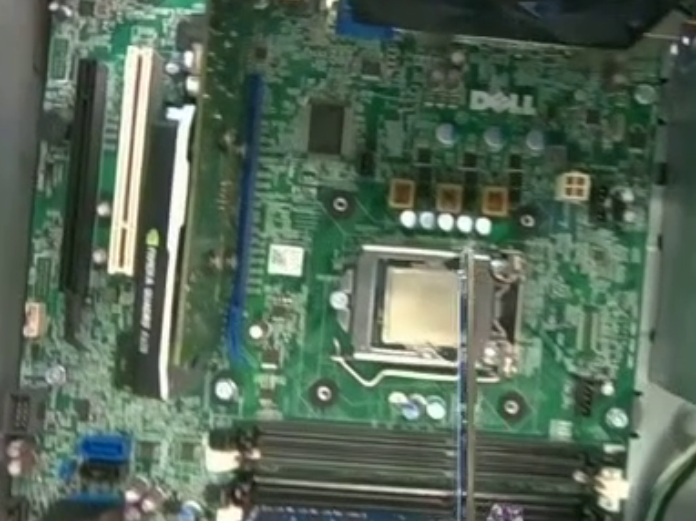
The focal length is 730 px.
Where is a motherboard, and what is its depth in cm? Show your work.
Location: (272, 173)
Edges: (32, 229), (640, 297)
Span in pixels = sqrt((640 - 32)**2 + (297 - 229)**2) = 612 px
Physical span ~ 24.3 cm
Distance from the camera = focal length * physical span / span in pixels = 730 * 24.3 / 612 = 29.0 cm
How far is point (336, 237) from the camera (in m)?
0.287
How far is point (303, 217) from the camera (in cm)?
28.7
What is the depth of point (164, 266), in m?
0.214
